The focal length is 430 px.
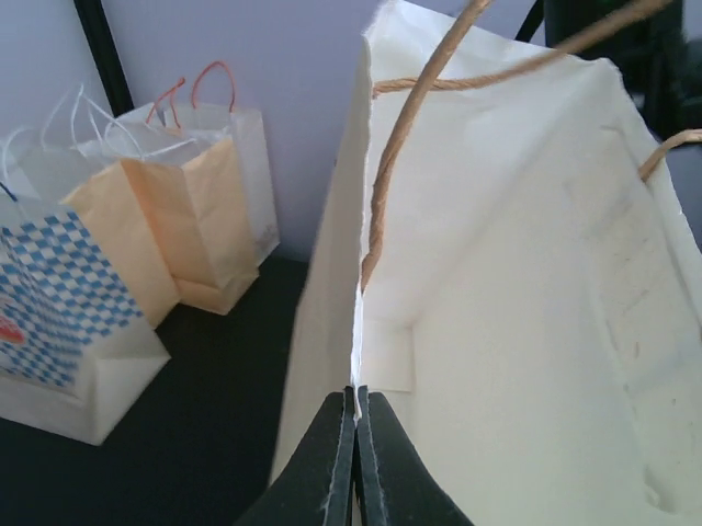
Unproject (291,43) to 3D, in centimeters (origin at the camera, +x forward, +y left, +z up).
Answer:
(65.1, 9.3, 34.0)

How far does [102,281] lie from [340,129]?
0.419 metres

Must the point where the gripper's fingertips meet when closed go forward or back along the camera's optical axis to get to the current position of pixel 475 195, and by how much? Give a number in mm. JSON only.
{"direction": "forward", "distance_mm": 186}

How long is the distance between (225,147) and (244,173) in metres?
0.099

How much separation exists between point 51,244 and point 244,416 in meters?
0.303

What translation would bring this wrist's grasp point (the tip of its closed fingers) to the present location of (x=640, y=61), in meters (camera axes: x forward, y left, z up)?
(0.161, -0.173, 0.157)

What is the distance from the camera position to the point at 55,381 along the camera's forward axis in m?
0.481

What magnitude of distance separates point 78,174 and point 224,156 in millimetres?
187

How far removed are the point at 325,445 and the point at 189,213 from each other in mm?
578

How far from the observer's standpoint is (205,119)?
29.54 inches

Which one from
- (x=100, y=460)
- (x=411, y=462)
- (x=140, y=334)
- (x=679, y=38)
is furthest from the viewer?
(x=140, y=334)

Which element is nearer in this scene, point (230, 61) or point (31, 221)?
point (31, 221)

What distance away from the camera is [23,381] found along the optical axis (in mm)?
501

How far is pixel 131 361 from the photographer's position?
1.923 feet

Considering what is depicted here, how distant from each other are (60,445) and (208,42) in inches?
24.45

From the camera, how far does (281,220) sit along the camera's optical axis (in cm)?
85.8

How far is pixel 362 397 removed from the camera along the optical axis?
85mm

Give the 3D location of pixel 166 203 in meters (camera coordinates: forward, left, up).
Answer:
(0.594, 0.258, 0.088)

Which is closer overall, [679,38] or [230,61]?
[679,38]

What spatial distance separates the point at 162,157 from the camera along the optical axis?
0.619 m

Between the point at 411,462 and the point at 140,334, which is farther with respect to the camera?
the point at 140,334

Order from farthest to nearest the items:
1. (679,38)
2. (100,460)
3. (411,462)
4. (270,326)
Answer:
(270,326)
(100,460)
(679,38)
(411,462)

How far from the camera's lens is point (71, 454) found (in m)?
0.521

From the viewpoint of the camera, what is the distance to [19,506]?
0.473 m

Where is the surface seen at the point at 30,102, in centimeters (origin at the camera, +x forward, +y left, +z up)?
(64.5, 48.8, 24.9)

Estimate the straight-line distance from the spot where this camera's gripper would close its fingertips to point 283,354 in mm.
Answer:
567

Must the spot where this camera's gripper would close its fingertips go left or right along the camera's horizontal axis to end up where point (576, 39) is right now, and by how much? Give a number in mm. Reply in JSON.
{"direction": "right", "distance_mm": 133}
